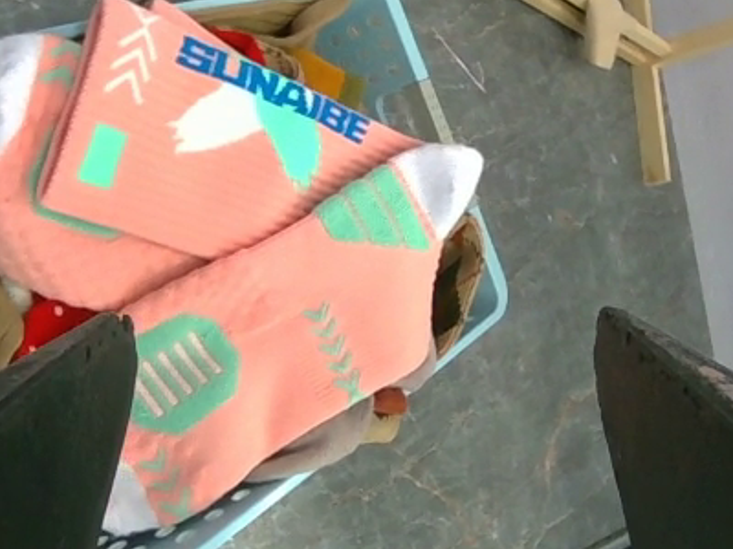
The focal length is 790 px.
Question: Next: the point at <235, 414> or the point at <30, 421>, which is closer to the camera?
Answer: the point at <30, 421>

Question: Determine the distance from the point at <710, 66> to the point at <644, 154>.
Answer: about 6.7 inches

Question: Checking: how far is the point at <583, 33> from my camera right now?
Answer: about 29.4 inches

